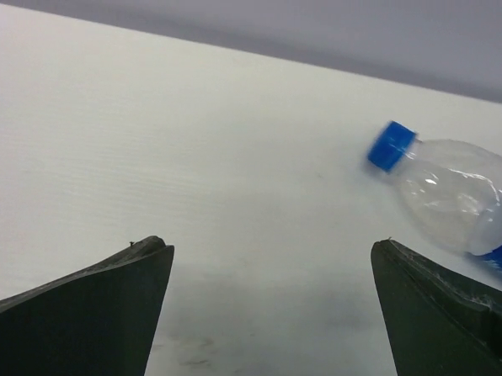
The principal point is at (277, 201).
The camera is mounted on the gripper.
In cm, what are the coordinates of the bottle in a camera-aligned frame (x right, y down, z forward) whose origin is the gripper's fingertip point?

(12.3, -1.3, 6.3)

